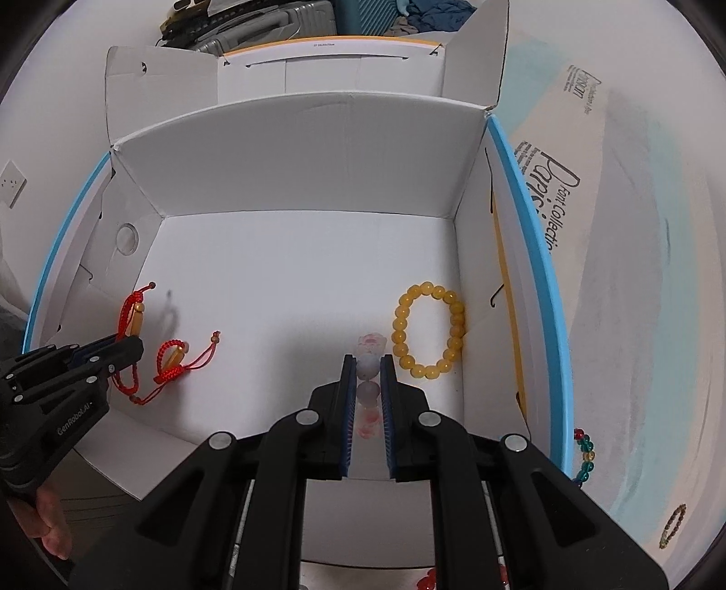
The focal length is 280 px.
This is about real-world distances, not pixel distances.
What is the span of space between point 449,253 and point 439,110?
122mm

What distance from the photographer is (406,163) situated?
19.8 cm

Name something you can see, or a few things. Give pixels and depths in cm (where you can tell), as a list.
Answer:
- pink bead bracelet [369,363]
- yellow bead bracelet [429,331]
- white box [291,191]: 23.3 cm

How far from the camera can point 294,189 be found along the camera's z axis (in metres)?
0.23

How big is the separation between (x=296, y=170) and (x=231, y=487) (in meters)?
0.22

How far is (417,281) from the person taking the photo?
22.4 cm

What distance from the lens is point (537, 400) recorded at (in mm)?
91

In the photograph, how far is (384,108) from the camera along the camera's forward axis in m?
0.16

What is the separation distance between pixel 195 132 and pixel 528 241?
0.804ft

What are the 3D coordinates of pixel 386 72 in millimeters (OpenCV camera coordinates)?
(23, -312, 301)

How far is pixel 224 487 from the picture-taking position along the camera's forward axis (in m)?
0.05

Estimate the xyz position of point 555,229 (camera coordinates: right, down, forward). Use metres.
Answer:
(0.202, -0.071, 0.250)

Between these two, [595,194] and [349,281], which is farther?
[595,194]

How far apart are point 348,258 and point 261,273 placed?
7.7 cm

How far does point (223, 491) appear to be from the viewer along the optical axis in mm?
46

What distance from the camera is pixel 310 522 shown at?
0.501 ft

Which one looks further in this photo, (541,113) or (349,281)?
(541,113)

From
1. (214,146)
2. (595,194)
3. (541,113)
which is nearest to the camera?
(214,146)
